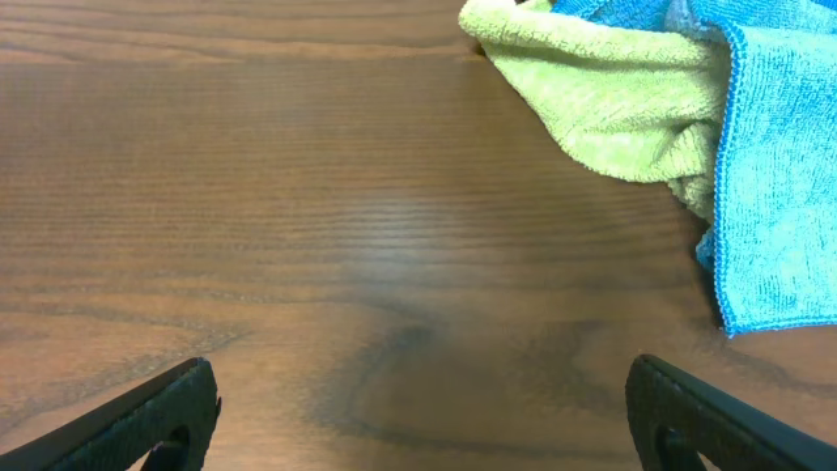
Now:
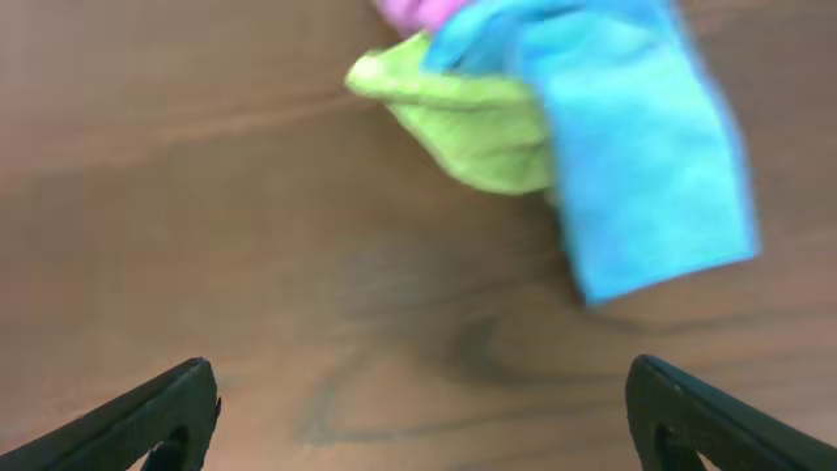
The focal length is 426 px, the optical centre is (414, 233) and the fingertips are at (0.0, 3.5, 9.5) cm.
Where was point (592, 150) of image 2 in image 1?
[779, 125]
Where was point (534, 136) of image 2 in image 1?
[691, 107]
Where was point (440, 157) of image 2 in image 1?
[550, 124]
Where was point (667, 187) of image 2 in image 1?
out of view
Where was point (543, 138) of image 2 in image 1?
[704, 109]
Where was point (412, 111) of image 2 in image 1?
[529, 65]
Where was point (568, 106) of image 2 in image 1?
[760, 63]
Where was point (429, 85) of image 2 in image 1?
[565, 27]
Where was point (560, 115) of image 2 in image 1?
[746, 73]
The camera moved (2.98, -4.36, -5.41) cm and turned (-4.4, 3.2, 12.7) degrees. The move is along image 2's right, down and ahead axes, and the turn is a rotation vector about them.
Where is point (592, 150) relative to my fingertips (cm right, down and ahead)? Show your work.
Same point in image 1: (779, 125)
Lens distortion: small
Corrected for the turn = (779, 125) rotated by (4.4, -3.2, -12.7) degrees = (714, 20)
Parallax in y = 20 - 150 = -130 px
Pixels from centre = 20 - 233 = -213 px
Depth = (focal length · move down - pixels from centre · move ahead) / parallax = (426 · (-4.36) - (-213) · (-5.41)) / (-130) = (-1857.36 - 1152.33) / (-130) = -3009.69 / (-130) = 23.2 cm
Right of the camera = (x - centre x) · depth / focal length = (592 - 414) · 23.2 / 426 = 9.7 cm
Down from the camera = (y - centre y) · depth / focal length = (150 - 233) · 23.2 / 426 = -4.5 cm
Offset = (right, down, depth) - fingertips = (9.7, -4.5, 23.2) - (0.0, 3.5, 9.5) = (9.7, -8.0, 13.7) cm
Between the fingers? no
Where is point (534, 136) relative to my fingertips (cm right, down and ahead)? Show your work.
Same point in image 1: (691, 107)
Lens distortion: small
Corrected for the turn = (691, 107) rotated by (4.4, -3.2, -12.7) degrees = (629, 20)
Parallax in y = 20 - 136 = -116 px
Pixels from centre = 20 - 233 = -213 px
Depth = (focal length · move down - pixels from centre · move ahead) / parallax = (426 · (-4.36) - (-213) · (-5.41)) / (-116) = (-1857.36 - 1152.33) / (-116) = -3009.69 / (-116) = 25.9 cm
Right of the camera = (x - centre x) · depth / focal length = (534 - 414) · 25.9 / 426 = 7.3 cm
Down from the camera = (y - centre y) · depth / focal length = (136 - 233) · 25.9 / 426 = -5.9 cm
Offset = (right, down, depth) - fingertips = (7.3, -5.9, 25.9) - (0.0, 3.5, 9.5) = (7.3, -9.4, 16.4) cm
Between the fingers? no
